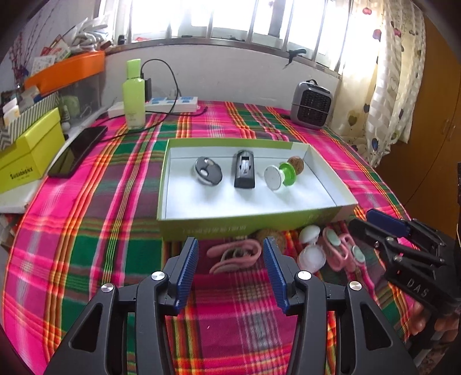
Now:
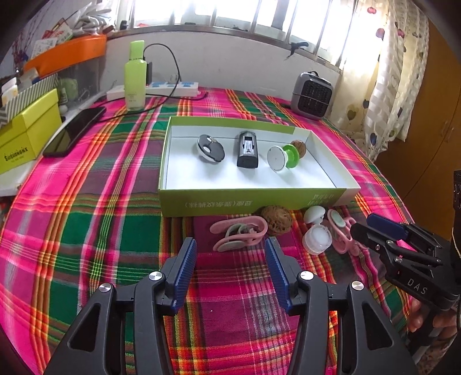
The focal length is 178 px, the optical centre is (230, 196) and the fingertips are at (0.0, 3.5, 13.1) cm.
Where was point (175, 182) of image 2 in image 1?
[174, 206]
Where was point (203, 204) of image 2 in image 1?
[199, 230]
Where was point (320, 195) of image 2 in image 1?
[316, 215]
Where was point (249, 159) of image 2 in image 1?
[246, 181]
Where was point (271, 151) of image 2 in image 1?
[268, 171]
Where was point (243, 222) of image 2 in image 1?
[238, 245]
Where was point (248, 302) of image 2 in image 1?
[242, 320]
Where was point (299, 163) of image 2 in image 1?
[297, 180]
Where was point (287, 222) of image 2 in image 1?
[280, 246]
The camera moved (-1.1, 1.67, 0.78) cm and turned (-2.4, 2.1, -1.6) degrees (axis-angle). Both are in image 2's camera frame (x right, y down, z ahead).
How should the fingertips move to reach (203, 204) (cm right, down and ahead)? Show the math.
Same point in image 1: (199, 230)
Lens distortion: small
With the camera's turn undone = (199, 230) rotated by (2.4, -2.1, 1.6) degrees = (192, 222)
Disparity in y = 222 - 204 = 18 px
Pixels from centre = 222 - 196 = 26 px
Depth = (focal length * move down - pixels from centre * move ahead) / disparity = (178 * 1.67 - 26 * 0.78) / 18 = (297.26 - 20.28) / 18 = 276.98 / 18 = 15.4 cm
Right of the camera = (x - centre x) * depth / focal length = (203 - 230) * 15.4 / 178 = -2.3 cm
Down from the camera = (y - centre y) * depth / focal length = (204 - 196) * 15.4 / 178 = 0.7 cm
Offset = (right, down, depth) - fingertips = (-2.3, 0.7, 15.4) - (0.0, 3.5, 13.1) = (-2.3, -2.8, 2.3) cm
Is that point where the fingertips would close? no
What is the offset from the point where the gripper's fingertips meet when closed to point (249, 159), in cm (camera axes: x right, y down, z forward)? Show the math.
Same point in image 1: (246, 181)
Lens distortion: small
With the camera's turn undone = (246, 181) rotated by (2.4, -2.1, 1.6) degrees = (240, 174)
Disparity in y = 174 - 159 = 15 px
Pixels from centre = 174 - 196 = -22 px
Depth = (focal length * move down - pixels from centre * move ahead) / disparity = (178 * 1.67 - (-22) * 0.78) / 15 = (297.26 - (-17.16)) / 15 = 314.42 / 15 = 21.0 cm
Right of the camera = (x - centre x) * depth / focal length = (249 - 230) * 21.0 / 178 = 2.2 cm
Down from the camera = (y - centre y) * depth / focal length = (159 - 196) * 21.0 / 178 = -4.4 cm
Offset = (right, down, depth) - fingertips = (2.2, -4.4, 21.0) - (0.0, 3.5, 13.1) = (2.2, -7.9, 7.9) cm
Is that point where the fingertips would close? no
